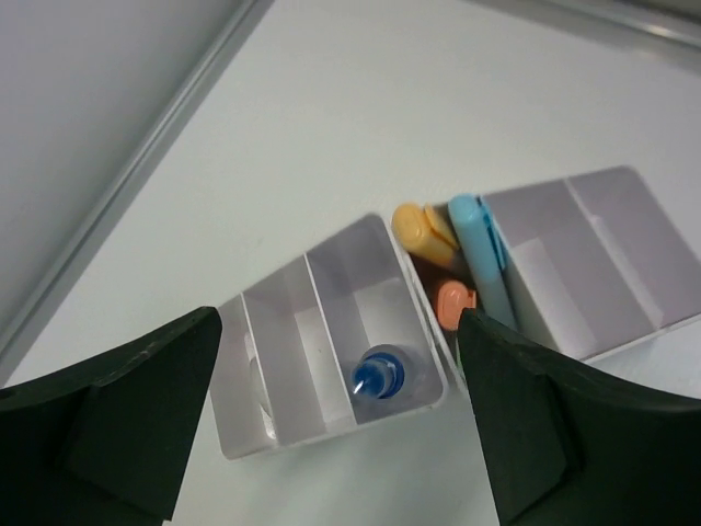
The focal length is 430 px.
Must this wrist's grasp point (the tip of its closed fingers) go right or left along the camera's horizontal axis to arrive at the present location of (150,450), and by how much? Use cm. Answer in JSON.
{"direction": "left", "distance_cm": 4.3}

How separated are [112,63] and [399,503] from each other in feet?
1.458

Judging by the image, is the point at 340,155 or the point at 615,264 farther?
the point at 340,155

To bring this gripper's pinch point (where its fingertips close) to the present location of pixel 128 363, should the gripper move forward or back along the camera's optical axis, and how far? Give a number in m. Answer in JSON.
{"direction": "back", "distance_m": 0.055}

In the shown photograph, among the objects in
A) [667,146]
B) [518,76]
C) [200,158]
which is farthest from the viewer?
[200,158]

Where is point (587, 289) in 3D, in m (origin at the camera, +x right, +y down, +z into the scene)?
(0.153, 0.014, 0.277)

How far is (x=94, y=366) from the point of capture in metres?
0.092

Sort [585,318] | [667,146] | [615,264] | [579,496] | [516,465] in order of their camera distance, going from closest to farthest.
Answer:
[579,496]
[516,465]
[615,264]
[585,318]
[667,146]

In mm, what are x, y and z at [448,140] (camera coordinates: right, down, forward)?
(78, -105, 350)

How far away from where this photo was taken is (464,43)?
1.211ft

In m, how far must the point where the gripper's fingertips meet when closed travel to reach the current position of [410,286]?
0.053

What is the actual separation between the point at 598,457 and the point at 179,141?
42.9 cm

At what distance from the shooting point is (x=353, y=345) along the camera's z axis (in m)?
0.229

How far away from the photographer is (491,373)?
0.116 meters

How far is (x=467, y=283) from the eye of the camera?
22.4 centimetres

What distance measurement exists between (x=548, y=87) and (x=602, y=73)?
0.042 meters

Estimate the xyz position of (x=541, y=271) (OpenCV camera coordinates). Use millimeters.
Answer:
(135, 2, 306)

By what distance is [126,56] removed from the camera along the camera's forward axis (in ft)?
1.306

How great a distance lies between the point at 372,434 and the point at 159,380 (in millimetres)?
230

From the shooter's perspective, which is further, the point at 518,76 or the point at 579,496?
the point at 518,76

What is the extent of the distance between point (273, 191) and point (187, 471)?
0.237m

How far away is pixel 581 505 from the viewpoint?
0.243ft

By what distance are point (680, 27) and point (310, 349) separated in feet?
1.279

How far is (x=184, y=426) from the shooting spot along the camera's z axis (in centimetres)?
12.1

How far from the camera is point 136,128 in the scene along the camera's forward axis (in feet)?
1.436

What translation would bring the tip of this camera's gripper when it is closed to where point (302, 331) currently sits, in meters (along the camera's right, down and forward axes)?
(-0.033, 0.032, 0.181)

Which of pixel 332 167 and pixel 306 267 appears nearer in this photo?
pixel 306 267
